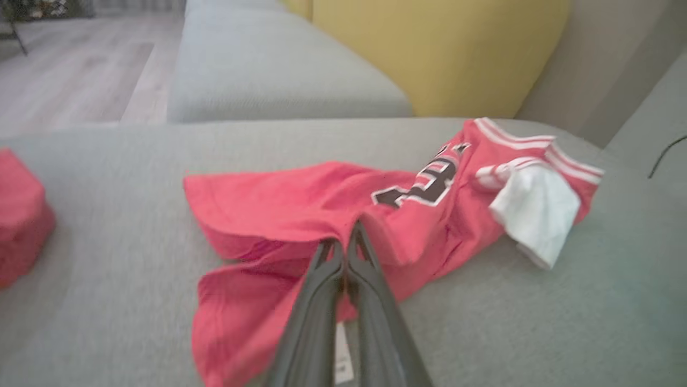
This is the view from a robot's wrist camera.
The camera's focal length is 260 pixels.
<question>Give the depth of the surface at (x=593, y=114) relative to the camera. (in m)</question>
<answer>0.629</answer>
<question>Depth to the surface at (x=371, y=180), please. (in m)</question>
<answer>0.236</answer>
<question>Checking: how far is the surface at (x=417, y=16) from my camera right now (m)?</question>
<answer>0.678</answer>
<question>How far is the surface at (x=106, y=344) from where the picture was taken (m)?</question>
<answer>0.140</answer>
